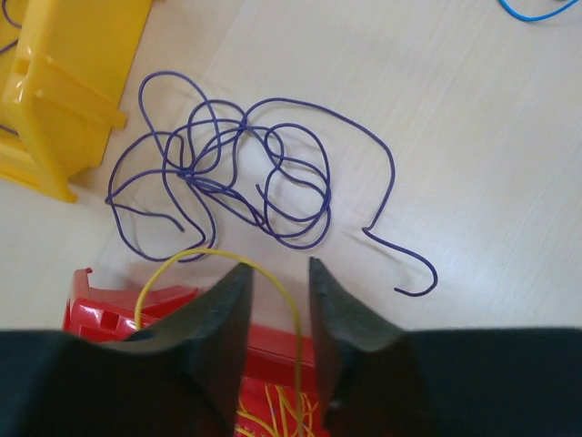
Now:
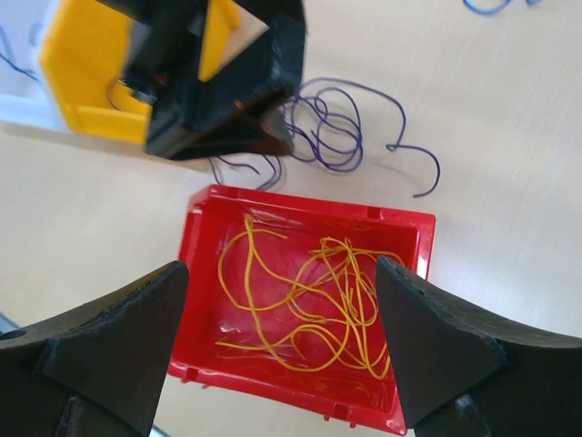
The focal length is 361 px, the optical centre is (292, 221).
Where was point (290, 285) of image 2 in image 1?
hidden
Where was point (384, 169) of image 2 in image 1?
[357, 246]
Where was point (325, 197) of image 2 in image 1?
[273, 277]
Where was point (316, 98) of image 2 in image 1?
[269, 131]
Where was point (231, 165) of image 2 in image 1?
[144, 215]
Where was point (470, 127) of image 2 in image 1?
[484, 196]
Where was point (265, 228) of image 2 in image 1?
hidden
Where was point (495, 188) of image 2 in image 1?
[507, 290]
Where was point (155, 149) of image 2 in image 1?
moved
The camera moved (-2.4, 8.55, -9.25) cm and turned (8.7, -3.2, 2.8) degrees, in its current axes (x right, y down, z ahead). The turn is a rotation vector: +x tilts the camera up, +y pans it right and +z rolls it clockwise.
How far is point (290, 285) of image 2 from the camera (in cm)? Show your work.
Same point in image 1: hidden, so can't triangulate
Estimated depth ≈ 28.1 cm
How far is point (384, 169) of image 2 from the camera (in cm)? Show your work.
Same point in image 1: (357, 246)
Lens distortion: small
Without the rotation = (357, 246) rotated by (-8.7, 3.2, -2.8) degrees = (382, 299)
Shift in y = 299 - 169 = 130 px
Pixels from centre = 299 - 221 = 78 px
Depth = (focal length * move down - pixels from centre * move ahead) / shift = (361 * 8.55 - 78 * (-9.25)) / 130 = (3086.55 - (-721.5)) / 130 = 3808.05 / 130 = 29.3 cm
